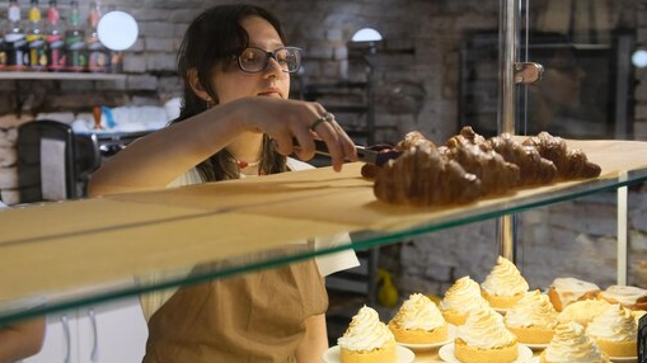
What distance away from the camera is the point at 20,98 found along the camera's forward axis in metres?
5.16

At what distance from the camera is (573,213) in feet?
15.0

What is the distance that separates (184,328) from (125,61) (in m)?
4.32

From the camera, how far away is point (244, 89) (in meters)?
1.84

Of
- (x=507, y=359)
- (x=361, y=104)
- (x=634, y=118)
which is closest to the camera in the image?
(x=507, y=359)

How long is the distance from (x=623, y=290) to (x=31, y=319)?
1.74 metres

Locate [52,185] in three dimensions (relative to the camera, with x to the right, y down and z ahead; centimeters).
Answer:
(-167, 3, 505)

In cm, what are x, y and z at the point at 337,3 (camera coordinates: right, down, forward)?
(12, -149, 686)

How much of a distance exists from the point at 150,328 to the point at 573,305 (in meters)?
0.97

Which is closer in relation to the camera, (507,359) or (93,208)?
(93,208)

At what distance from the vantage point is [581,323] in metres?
1.86

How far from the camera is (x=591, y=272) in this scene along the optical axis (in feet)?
8.41

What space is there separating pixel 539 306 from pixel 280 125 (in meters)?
0.99

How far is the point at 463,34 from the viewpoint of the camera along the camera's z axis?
6257mm

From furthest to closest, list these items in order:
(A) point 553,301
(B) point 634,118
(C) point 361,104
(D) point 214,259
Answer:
1. (C) point 361,104
2. (B) point 634,118
3. (A) point 553,301
4. (D) point 214,259

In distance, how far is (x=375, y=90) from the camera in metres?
6.64

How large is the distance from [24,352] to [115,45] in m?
3.75

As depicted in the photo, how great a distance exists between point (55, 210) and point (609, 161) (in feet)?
3.05

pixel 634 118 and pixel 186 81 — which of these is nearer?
pixel 186 81

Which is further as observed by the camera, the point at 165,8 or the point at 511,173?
the point at 165,8

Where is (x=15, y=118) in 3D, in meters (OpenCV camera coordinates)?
(-1.95, -0.40, 5.15)

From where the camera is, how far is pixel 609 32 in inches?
198

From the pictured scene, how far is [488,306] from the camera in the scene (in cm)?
183
